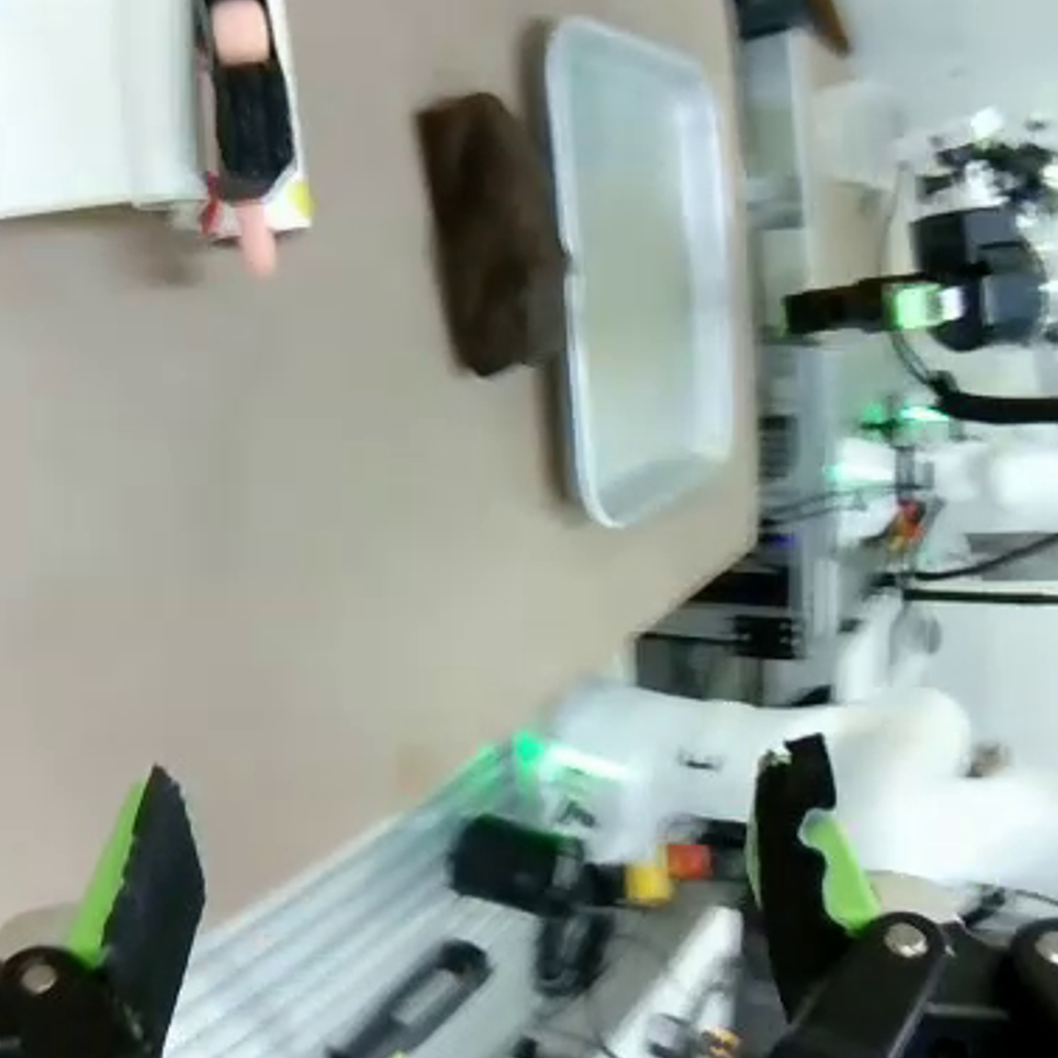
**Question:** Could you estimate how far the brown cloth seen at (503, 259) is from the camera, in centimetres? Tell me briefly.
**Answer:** The estimated depth of the brown cloth seen at (503, 259) from the camera is 57.1 centimetres.

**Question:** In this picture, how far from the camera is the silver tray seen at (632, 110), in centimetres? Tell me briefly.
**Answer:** From the viewpoint of this photo, the silver tray seen at (632, 110) is 77.1 centimetres away.

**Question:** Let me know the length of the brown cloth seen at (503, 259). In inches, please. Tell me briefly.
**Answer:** At full length, the brown cloth seen at (503, 259) measures close to 6.2 inches.

